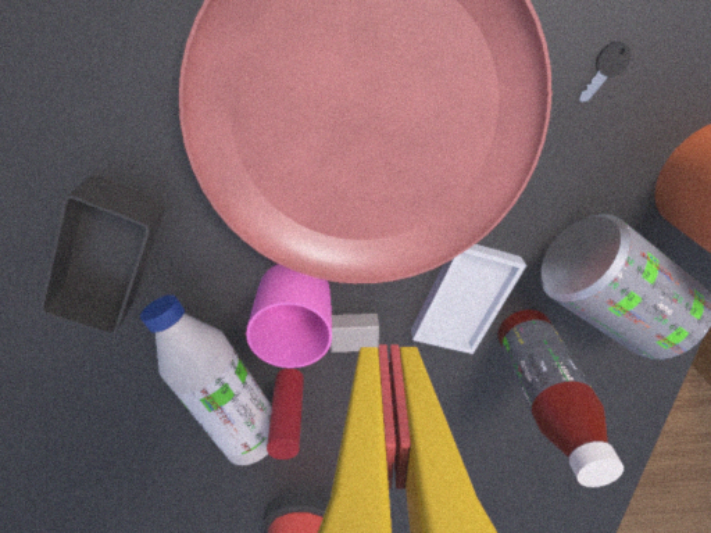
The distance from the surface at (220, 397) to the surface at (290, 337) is 3 inches.
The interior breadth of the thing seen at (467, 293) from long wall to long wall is 2 inches.
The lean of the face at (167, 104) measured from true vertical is 90°.
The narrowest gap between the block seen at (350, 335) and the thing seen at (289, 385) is 2 inches.
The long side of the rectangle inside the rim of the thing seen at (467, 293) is 4 inches.
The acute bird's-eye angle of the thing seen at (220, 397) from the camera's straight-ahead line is 15°.
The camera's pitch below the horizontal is 58°.
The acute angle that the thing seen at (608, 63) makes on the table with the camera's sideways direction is 50°.
